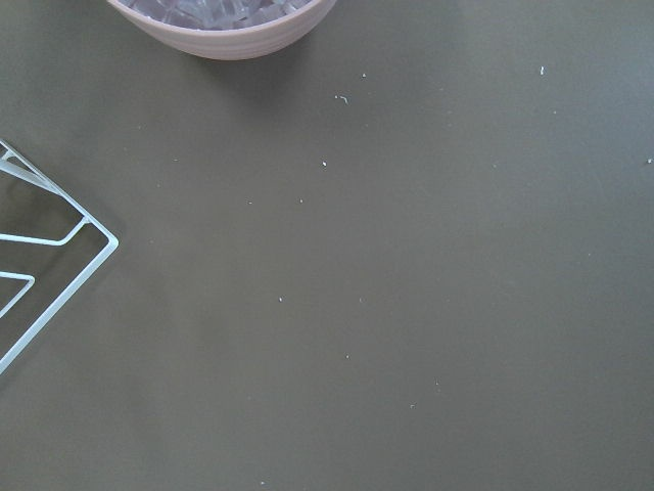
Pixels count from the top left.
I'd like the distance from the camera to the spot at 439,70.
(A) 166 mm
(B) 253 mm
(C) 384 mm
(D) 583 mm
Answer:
(C) 384 mm
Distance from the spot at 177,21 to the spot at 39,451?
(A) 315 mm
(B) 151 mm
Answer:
(A) 315 mm
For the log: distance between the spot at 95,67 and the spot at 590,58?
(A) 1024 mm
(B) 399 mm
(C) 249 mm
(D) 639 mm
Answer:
(B) 399 mm
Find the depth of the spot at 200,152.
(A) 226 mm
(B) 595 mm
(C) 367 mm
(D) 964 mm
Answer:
(C) 367 mm
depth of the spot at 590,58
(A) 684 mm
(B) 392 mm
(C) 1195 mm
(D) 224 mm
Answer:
(B) 392 mm
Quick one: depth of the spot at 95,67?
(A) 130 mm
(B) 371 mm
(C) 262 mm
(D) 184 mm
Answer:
(B) 371 mm
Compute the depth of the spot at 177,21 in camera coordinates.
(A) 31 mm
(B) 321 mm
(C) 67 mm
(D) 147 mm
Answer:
(B) 321 mm
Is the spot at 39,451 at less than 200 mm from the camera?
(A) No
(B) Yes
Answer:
(A) No
